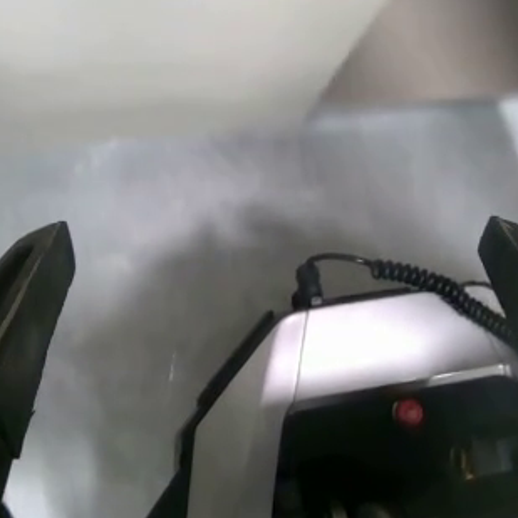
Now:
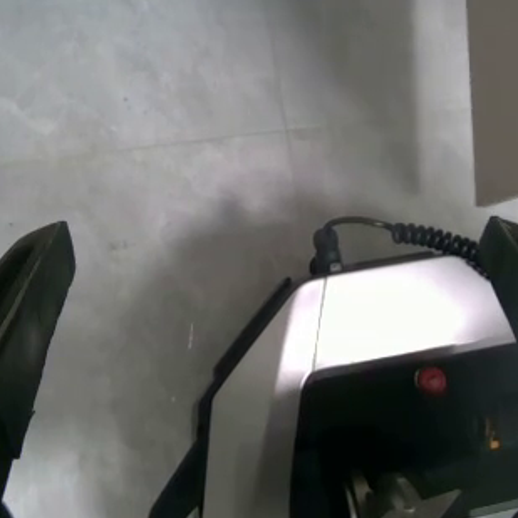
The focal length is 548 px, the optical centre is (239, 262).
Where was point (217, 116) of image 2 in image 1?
hidden
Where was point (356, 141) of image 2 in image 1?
hidden
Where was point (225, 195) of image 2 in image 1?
hidden
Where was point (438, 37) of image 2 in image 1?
out of view
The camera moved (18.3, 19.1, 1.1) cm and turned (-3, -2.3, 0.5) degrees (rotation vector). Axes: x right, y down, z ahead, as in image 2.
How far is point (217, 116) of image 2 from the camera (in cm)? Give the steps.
Same point in image 1: hidden, so can't triangulate
Depth ~ 79.9 cm
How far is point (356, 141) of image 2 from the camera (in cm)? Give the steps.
Same point in image 1: hidden, so can't triangulate
Depth ~ 82.1 cm
